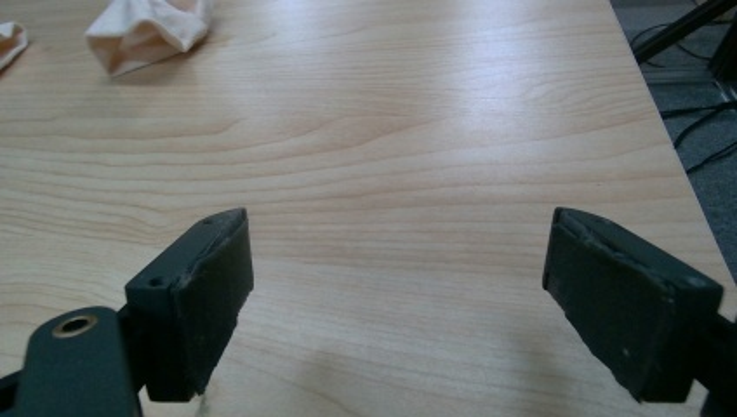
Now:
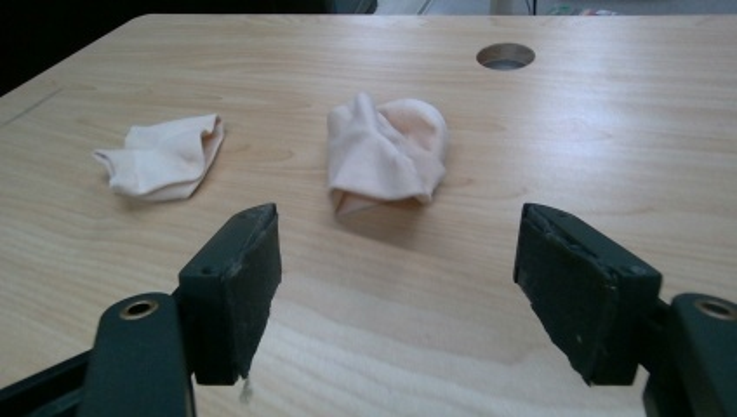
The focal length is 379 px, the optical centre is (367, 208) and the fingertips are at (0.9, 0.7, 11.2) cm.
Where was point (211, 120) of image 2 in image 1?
[8, 27]
